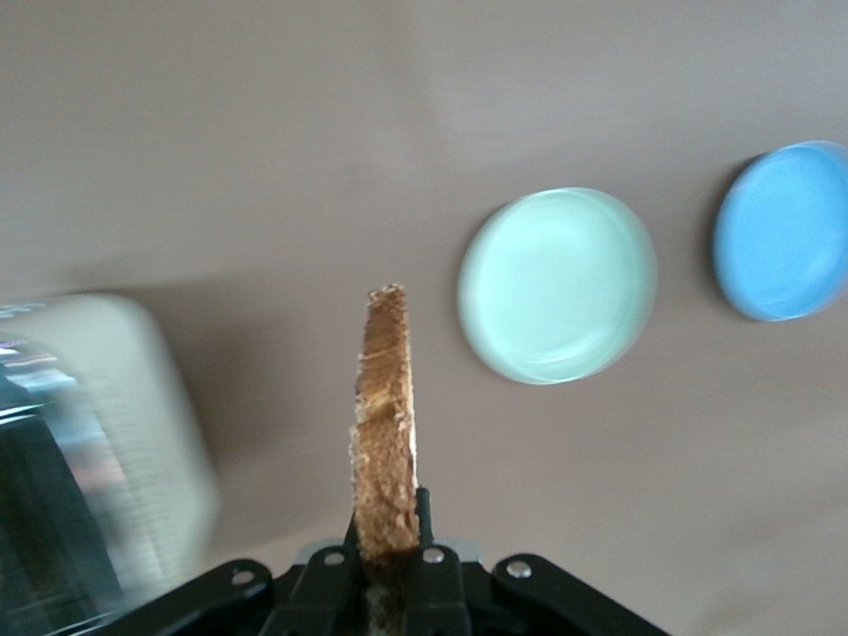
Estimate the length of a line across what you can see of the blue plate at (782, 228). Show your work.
True size ≈ 19.2 cm
Edge pixels: (781, 149), (781, 319)
Apparent size = 319 - 149 = 170 px
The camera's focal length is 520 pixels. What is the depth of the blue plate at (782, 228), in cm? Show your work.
Depth = focal length · true size / apparent size = 520 · 19.2 / 170 = 58.7 cm
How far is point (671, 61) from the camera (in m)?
0.525
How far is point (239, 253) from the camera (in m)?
0.462
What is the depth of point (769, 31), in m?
0.544
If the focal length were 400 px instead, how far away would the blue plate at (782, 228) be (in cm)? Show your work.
Depth = focal length · true size / apparent size = 400 · 19.2 / 170 = 45.2 cm
